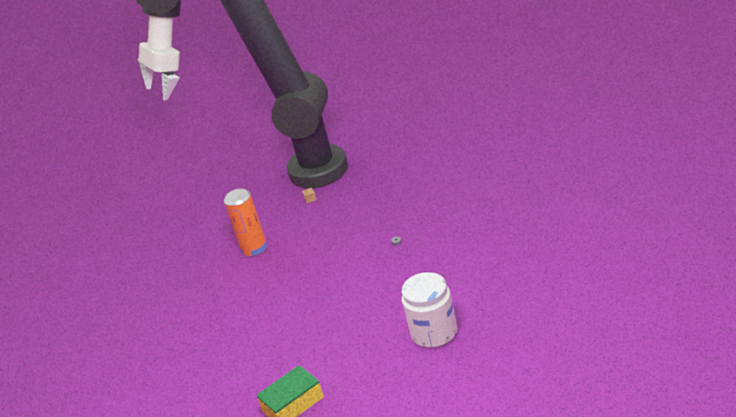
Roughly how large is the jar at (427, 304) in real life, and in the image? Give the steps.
Physical span ≈ 12.3 cm
Endpoints: (420, 274), (438, 346)
Span in pixels = √((438 − 420)² + (346 − 274)²) = 74 px
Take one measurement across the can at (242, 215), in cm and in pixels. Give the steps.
Physical span ≈ 14.0 cm
Endpoints: (234, 189), (256, 254)
Span in pixels = √((256 − 234)² + (254 − 189)²) = 69 px
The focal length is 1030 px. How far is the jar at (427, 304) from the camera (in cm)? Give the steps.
Distance from the camera = focal length × physical span / span in pixels = 1030 × 12.3 / 74 = 171.2 cm
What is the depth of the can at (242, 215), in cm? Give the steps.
Distance from the camera = focal length × physical span / span in pixels = 1030 × 14.0 / 69 = 209.0 cm
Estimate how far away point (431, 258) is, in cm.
193.1
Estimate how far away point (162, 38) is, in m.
2.137
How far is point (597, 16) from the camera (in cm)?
259.6
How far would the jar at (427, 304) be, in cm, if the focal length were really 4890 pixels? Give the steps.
Distance from the camera = focal length × physical span / span in pixels = 4890 × 12.3 / 74 = 812.8 cm
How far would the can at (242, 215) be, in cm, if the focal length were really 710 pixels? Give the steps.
Distance from the camera = focal length × physical span / span in pixels = 710 × 14.0 / 69 = 144.1 cm
